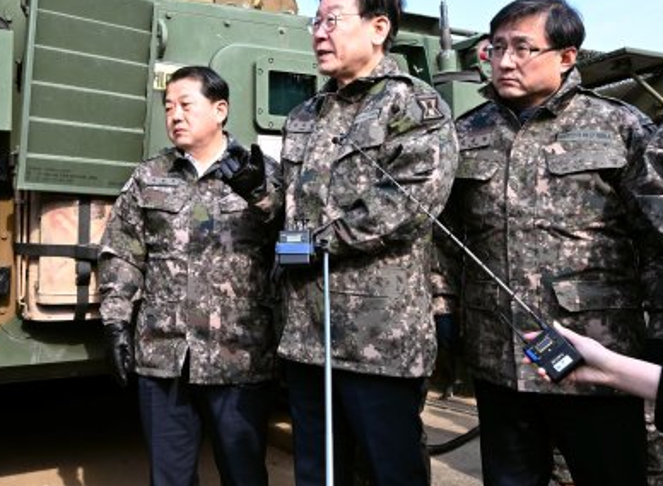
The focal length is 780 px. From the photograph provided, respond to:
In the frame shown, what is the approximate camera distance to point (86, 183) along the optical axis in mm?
2950

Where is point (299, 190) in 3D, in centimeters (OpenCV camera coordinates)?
(-9, -15, 218)

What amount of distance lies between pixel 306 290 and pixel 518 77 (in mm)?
828

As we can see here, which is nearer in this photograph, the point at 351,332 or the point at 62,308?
the point at 351,332

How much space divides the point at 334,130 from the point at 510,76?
1.68 ft

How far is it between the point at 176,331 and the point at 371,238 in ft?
2.76

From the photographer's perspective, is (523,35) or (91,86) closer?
(523,35)

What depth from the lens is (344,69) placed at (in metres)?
2.19

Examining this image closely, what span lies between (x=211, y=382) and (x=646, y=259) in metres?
1.32

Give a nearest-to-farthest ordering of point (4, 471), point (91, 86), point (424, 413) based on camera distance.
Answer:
point (91, 86), point (4, 471), point (424, 413)

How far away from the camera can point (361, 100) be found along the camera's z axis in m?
2.19

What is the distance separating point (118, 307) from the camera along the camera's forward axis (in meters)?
2.56

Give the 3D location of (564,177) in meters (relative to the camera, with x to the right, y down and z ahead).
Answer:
(0.61, -0.17, 2.11)

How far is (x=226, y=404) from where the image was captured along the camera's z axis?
2472 millimetres

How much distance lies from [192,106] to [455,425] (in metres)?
3.24

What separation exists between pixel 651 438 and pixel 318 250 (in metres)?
1.77

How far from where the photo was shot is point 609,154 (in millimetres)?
2098

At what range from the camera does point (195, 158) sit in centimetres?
263

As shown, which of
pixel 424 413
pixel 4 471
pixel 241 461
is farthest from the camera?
pixel 424 413

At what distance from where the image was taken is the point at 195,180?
2.60m

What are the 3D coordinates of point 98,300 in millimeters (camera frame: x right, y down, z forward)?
(-858, 210, 2798)

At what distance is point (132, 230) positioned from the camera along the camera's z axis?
2.64 meters

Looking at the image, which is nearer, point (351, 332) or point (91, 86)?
point (351, 332)
